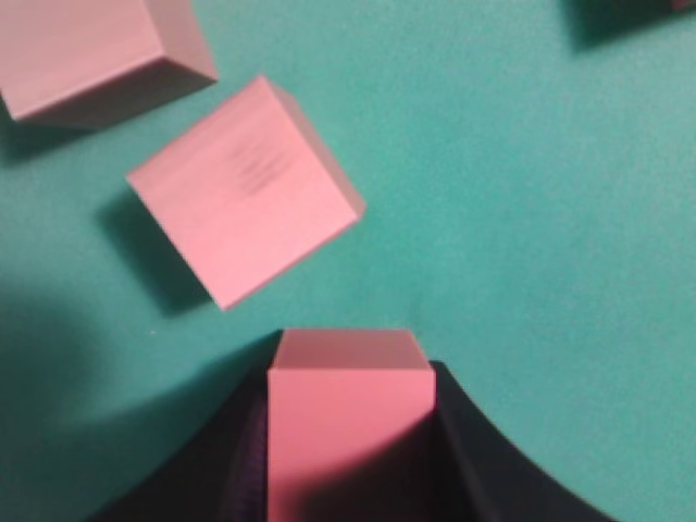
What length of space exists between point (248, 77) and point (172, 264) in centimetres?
4.7

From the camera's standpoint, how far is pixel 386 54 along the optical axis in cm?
11.6

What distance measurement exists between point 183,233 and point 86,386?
0.065 m

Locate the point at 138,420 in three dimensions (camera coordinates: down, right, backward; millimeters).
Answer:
(45, -53, -135)

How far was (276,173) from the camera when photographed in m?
0.093

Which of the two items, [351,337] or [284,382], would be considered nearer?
[284,382]

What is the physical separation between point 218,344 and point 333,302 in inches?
1.18

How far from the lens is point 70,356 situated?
0.437 feet

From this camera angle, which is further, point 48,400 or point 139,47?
point 48,400

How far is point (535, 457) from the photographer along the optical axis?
12.9 cm

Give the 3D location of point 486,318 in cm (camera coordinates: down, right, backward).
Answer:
(1.8, 3.2, -12.4)

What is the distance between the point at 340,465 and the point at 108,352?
6.8cm

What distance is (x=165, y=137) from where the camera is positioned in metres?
0.123

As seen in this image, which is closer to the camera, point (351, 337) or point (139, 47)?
point (139, 47)

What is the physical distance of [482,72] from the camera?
11.5 cm

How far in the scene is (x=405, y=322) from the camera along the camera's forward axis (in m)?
0.126

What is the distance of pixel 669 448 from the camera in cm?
12.6
